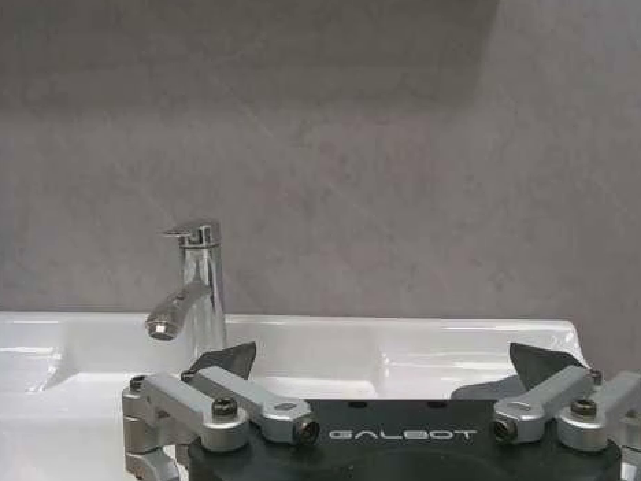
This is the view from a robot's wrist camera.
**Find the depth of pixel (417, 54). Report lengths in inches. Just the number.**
23

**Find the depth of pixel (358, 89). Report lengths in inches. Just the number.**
23

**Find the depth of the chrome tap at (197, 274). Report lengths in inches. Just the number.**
22

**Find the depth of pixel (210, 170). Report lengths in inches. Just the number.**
25

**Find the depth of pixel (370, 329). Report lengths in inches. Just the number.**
24

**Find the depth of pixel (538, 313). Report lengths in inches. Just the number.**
24

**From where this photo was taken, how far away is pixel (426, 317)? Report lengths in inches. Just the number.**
24

